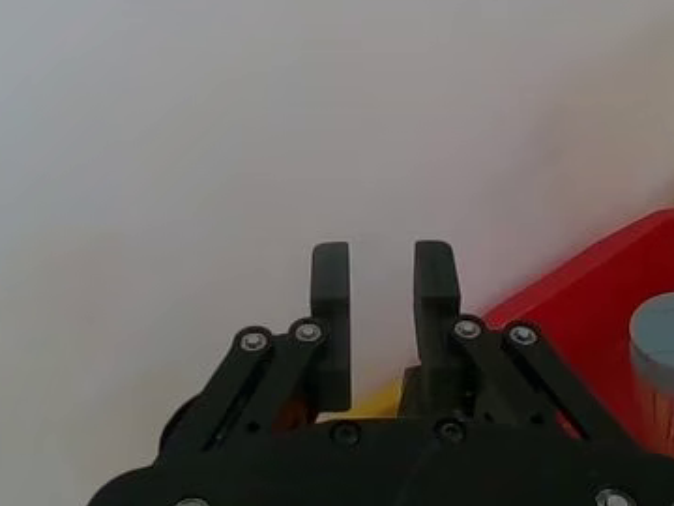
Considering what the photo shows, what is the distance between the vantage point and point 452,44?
340 millimetres

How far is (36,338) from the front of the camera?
0.966 ft

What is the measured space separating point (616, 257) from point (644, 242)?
0.023 meters

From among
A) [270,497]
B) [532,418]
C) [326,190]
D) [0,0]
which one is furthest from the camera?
[326,190]

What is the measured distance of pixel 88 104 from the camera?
0.888ft

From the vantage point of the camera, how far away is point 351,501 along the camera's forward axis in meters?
0.108

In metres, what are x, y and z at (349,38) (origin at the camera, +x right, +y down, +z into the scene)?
(0.005, -0.093, 0.313)

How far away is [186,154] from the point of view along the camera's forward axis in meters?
0.297

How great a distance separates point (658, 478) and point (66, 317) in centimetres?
24.3

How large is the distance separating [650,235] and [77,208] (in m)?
0.315

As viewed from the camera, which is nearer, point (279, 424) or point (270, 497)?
point (270, 497)

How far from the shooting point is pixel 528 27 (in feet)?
1.179

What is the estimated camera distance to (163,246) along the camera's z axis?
0.306 meters

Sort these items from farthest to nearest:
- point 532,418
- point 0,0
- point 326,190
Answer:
point 326,190
point 0,0
point 532,418

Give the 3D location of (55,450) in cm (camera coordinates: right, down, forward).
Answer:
(-11.7, 8.1, 31.6)

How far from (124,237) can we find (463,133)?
0.558ft

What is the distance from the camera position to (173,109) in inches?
11.29

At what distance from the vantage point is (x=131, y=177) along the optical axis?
0.289 meters

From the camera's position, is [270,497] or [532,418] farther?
[532,418]

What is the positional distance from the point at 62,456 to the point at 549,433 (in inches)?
10.10

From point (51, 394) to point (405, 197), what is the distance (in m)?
0.179

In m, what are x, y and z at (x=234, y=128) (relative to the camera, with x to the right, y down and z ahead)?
(-0.042, -0.052, 0.303)

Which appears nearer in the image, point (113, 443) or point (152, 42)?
point (152, 42)
